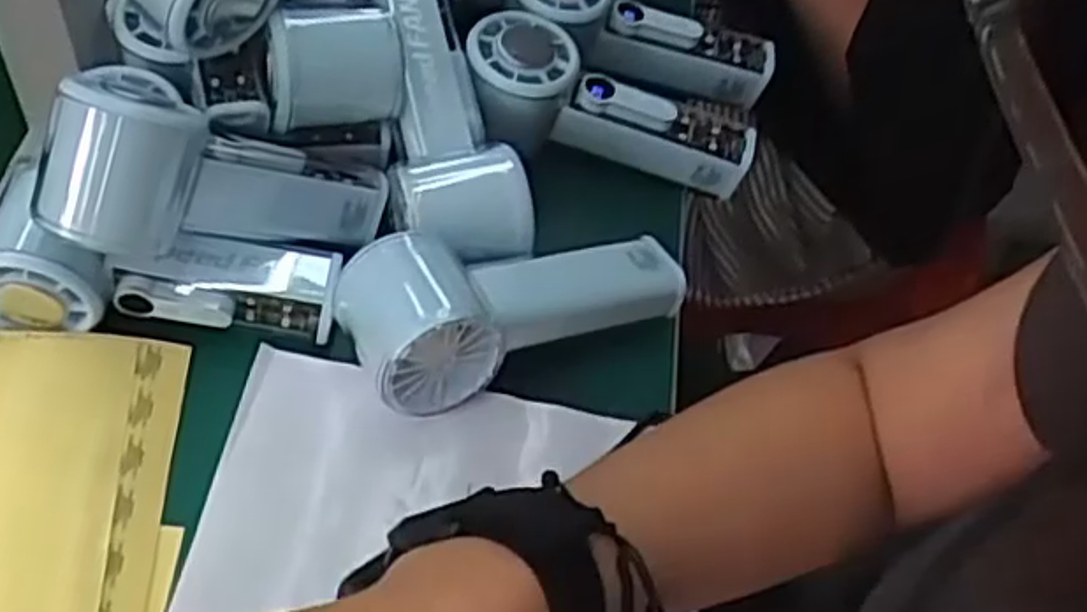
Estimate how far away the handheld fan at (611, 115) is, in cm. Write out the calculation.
Endpoints: (466, 55), (755, 151)
True size ~ 15.9 cm
Size in pixels = sqrt((755 - 466)**2 + (151 - 55)**2) = 305 px
Focal length ~ 1040 px
Distance = focal length * true size / size in pixels = 1040 * 15.9 / 305 = 54.2 cm
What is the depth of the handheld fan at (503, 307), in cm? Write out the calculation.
Endpoints: (359, 363), (655, 239)
True size ~ 14.3 cm
Size in pixels = sqrt((655 - 359)**2 + (363 - 239)**2) = 321 px
Distance = focal length * true size / size in pixels = 1040 * 14.3 / 321 = 46.3 cm
